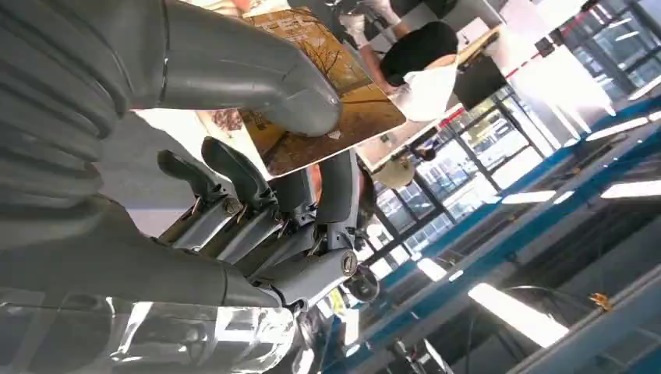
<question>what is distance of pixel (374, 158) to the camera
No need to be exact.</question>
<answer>257 centimeters</answer>
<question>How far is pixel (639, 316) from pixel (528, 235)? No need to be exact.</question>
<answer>137 centimeters</answer>
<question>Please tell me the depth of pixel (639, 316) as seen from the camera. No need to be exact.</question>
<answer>177 centimeters</answer>
